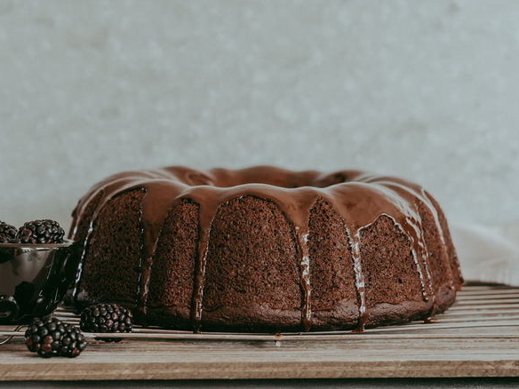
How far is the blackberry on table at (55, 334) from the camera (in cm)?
97.1
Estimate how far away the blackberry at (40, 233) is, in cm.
103.0
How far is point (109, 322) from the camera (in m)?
1.014
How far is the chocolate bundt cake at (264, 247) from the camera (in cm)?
105.3
